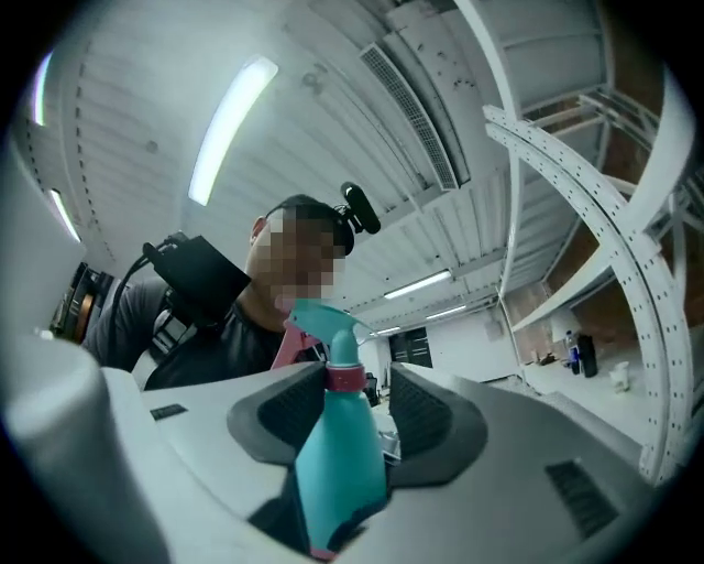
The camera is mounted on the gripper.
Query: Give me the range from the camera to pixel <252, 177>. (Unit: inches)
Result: 51.2 in
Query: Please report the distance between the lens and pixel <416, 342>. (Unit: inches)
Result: 205.4 in
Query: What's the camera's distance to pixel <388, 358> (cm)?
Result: 552.2 cm
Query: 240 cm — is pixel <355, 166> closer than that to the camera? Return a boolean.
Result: true
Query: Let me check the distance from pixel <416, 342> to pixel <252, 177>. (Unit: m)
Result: 5.769 m
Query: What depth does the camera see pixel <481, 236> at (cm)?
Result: 224.3 cm
